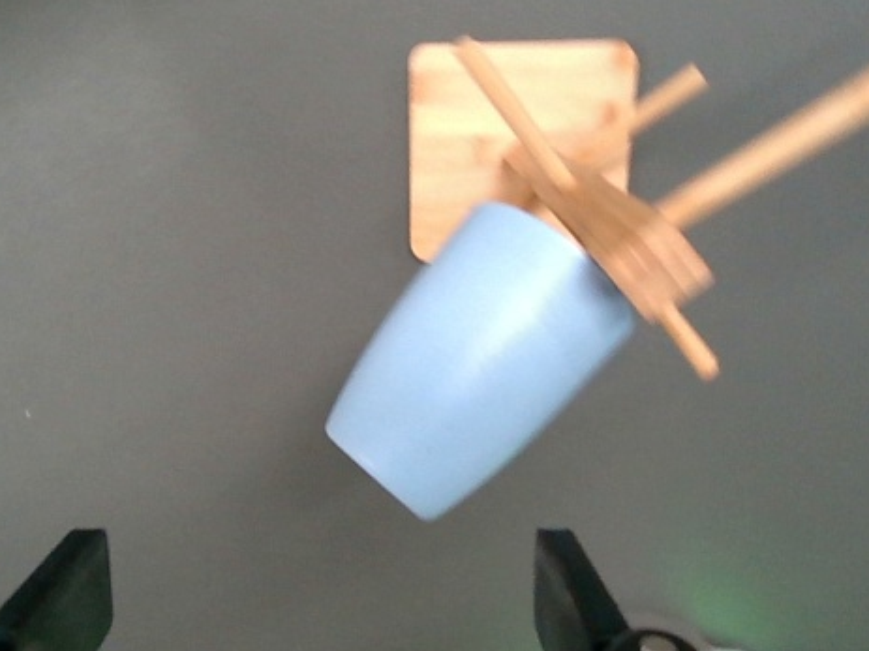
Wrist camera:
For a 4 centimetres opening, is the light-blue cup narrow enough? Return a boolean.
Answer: False
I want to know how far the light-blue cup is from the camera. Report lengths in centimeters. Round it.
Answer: The image puts the light-blue cup at a depth of 25 centimetres.
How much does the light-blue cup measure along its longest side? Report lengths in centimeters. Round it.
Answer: The actual length of the light-blue cup is close to 11 centimetres.
